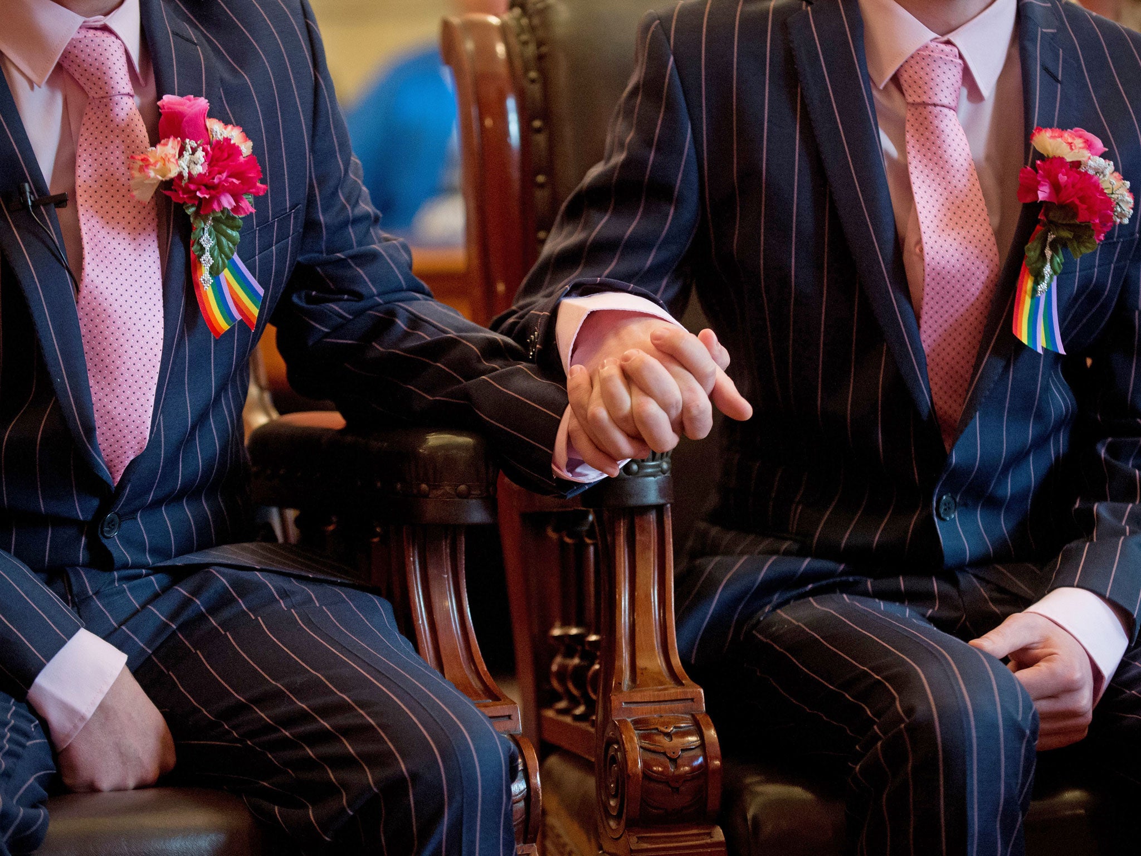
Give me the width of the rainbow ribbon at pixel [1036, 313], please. 3 cm
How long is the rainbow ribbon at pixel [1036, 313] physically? 9 cm
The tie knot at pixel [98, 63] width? 5 cm
